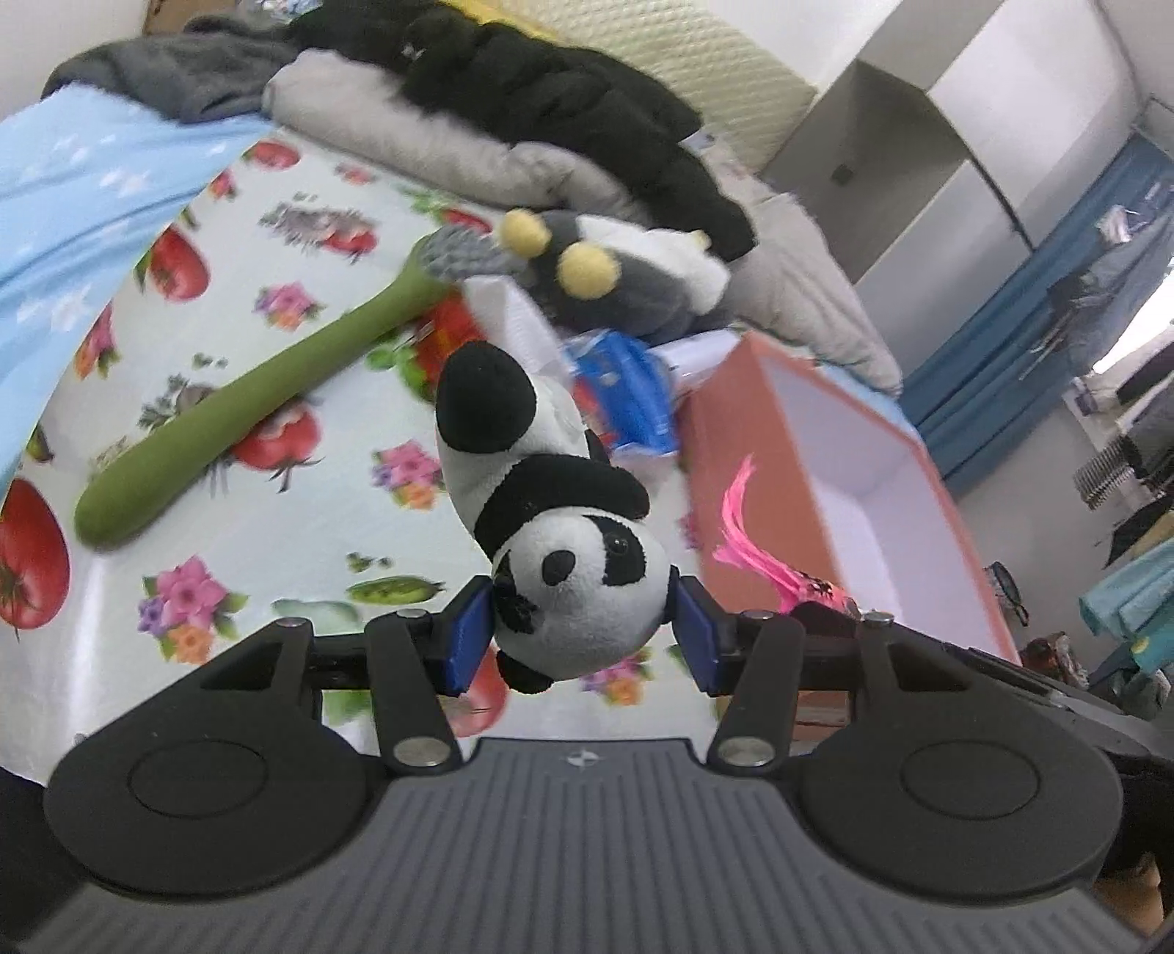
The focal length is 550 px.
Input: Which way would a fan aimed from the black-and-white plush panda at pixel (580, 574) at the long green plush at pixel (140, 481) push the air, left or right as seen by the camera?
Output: left
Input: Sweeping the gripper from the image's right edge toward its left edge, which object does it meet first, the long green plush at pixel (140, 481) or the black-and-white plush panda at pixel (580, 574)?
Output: the black-and-white plush panda
